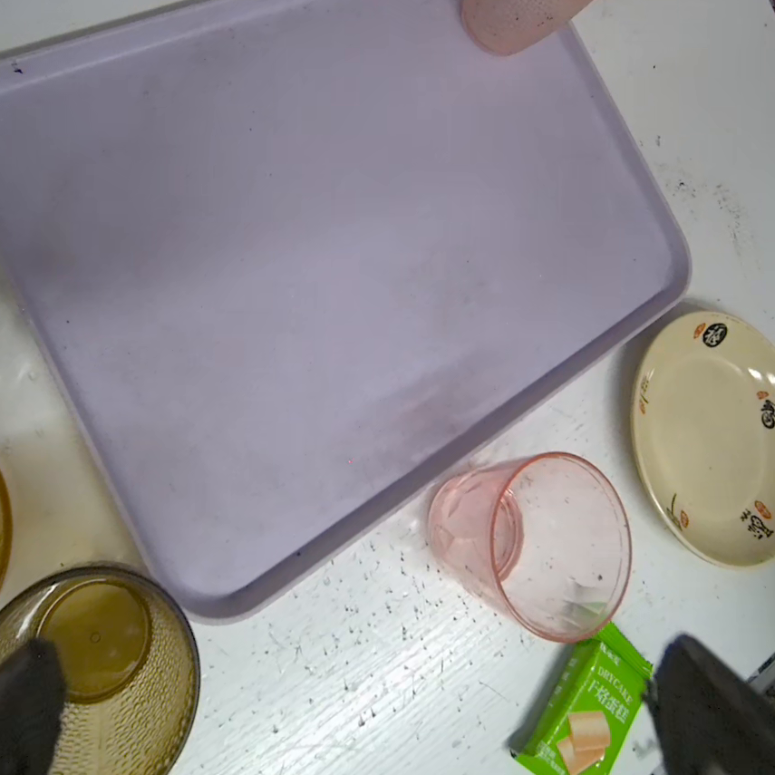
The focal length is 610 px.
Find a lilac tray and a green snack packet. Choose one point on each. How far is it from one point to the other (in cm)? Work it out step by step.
Lilac tray: at (333, 227), depth ≈ 34.2 cm
Green snack packet: at (568, 755), depth ≈ 31.4 cm
Gap across the image ≈ 28.5 cm
Depth gap = 34.2 - 31.4 = 2.8 cm
Distance = √(gap across the image² + depth gap²) = √(28.5² + 2.8²) = 28.6 cm
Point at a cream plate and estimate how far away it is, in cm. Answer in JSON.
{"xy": [719, 408], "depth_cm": 41.0}
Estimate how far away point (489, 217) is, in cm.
37.9
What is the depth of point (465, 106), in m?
0.390
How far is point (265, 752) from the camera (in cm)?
28.1
